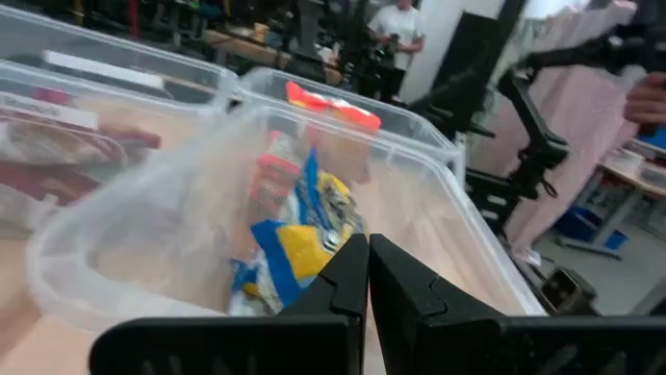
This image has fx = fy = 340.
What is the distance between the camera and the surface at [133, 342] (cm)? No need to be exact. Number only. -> 4
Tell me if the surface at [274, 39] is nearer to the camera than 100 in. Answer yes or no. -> yes
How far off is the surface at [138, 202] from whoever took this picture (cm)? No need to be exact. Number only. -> 14
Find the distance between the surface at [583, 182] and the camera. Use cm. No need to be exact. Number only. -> 237
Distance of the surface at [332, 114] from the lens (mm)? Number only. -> 340
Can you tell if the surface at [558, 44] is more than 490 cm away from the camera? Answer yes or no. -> no
